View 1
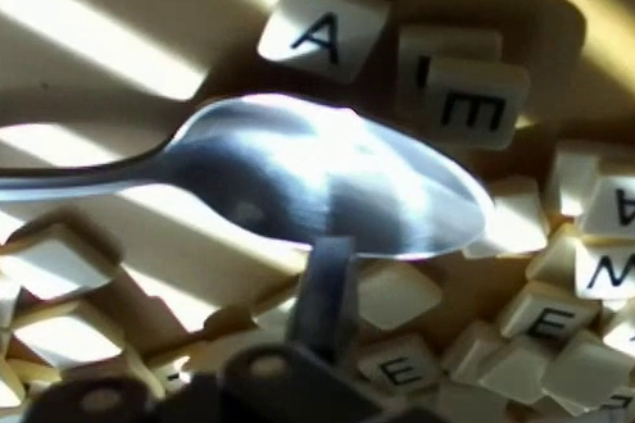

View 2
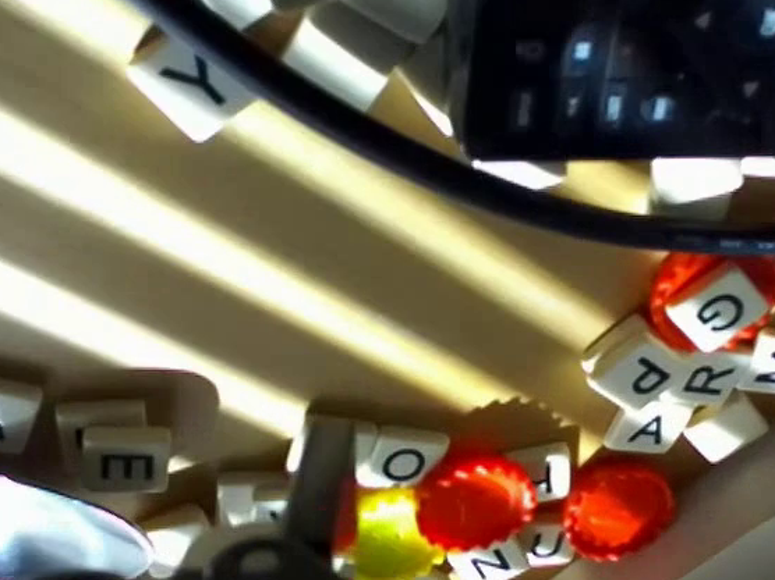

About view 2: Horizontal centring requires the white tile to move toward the left.
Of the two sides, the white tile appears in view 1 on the left.
